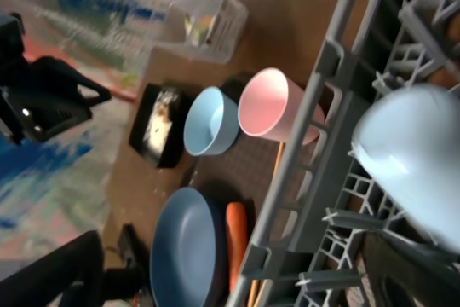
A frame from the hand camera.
### In a re-render with exponential distance fog, which would show weaker contrast, the light-blue cup located at <201, 124> or the pale pink cup located at <271, 97>?
the light-blue cup

### To line the pale pink cup located at <271, 97> up horizontally with the light-blue cup located at <201, 124> in the image, which way should it not slide, left or right?
right

### From the camera's view, is the claim 'the pale pink cup located at <271, 97> is not left of the light-blue cup located at <201, 124>' mistaken?
no

### If the camera focused exactly on the pale pink cup located at <271, 97>, would the light-blue cup located at <201, 124> be blurred because it lies in front of the focus or behind the focus?
behind the focus

### If the gripper ignored the item closer to the image's bottom edge, which of the orange carrot or the light-blue cup located at <201, 124> would it pick?
the light-blue cup

